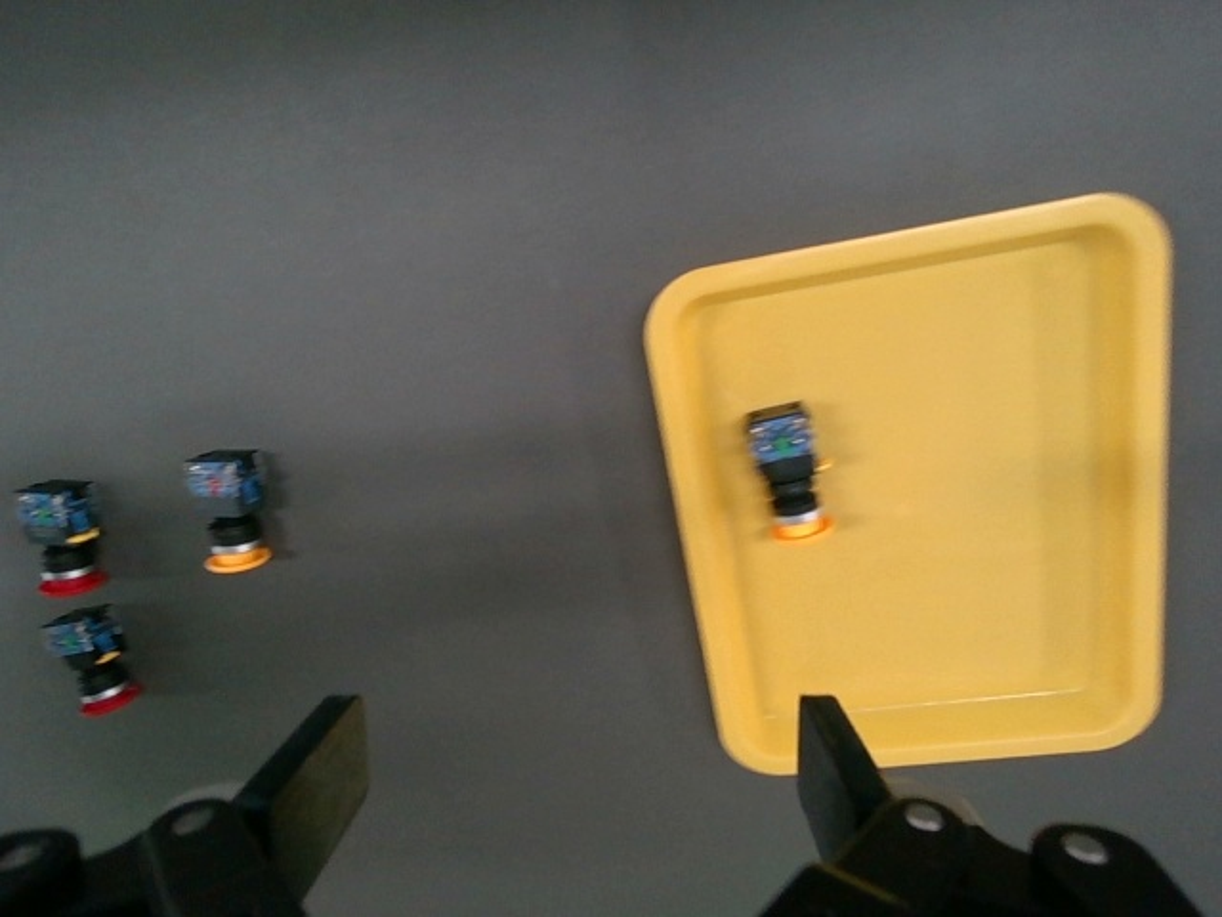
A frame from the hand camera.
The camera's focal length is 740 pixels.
Query: Give me the range from the camera to the yellow tray. Give it in m.
Result: 0.433
Query: Does a 0.4 metres opening suffice to grasp the yellow tray across its width? True or false?
Result: True
